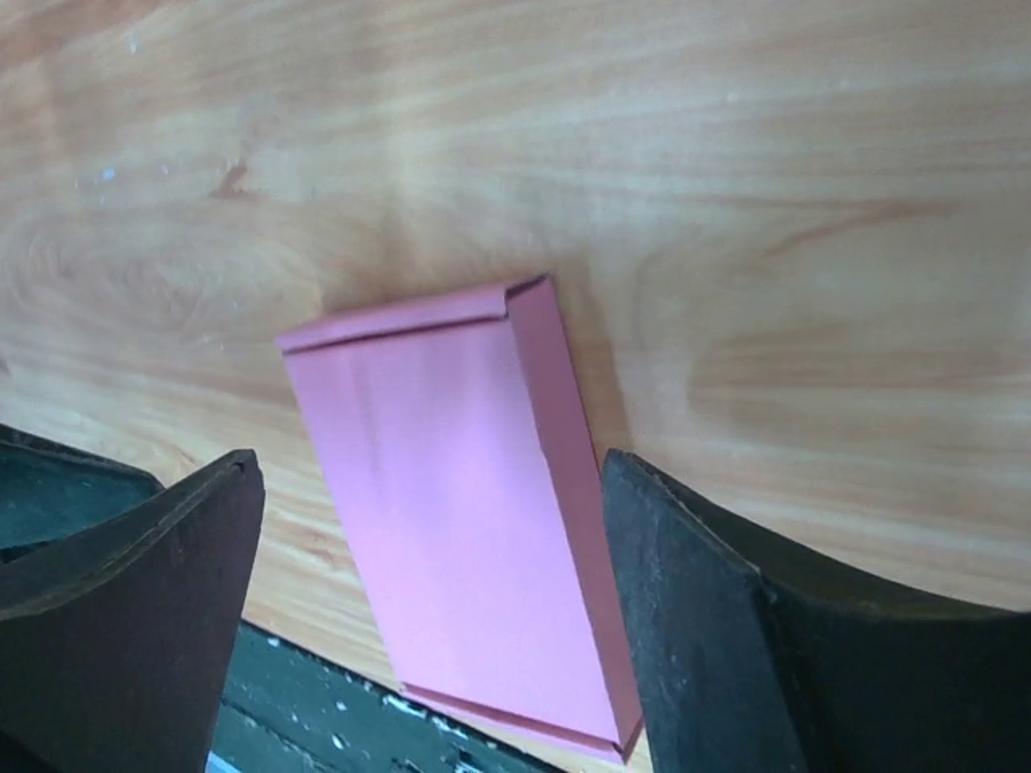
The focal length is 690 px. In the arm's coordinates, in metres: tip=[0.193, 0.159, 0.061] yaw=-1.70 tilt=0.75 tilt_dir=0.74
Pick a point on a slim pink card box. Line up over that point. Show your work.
Slim pink card box: pixel (430, 377)
Going straight down, the gripper lands at: (475, 416)
Gap right in the picture ≈ -0.014 m
Gap up in the picture ≈ 0.007 m
Picture right, in the arm's axes = (cos(yaw), sin(yaw)) = (cos(-1.70), sin(-1.70)) = (-0.129, -0.992)
Picture up, in the arm's axes = (-sin(yaw), cos(yaw)) = (0.992, -0.129)
Move = gap right * picture right + gap up * picture up = -0.014 * (-0.129, -0.992) + 0.007 * (0.992, -0.129) = (0.009, 0.013) m
Target = tip + move = (0.193, 0.159) + (0.009, 0.013) = (0.202, 0.172) m
Length of the move = sqrt(0.009^2 + 0.013^2) = 0.016 m
Lined up already (within 0.02 m)? 0.016 < 0.02, so yes
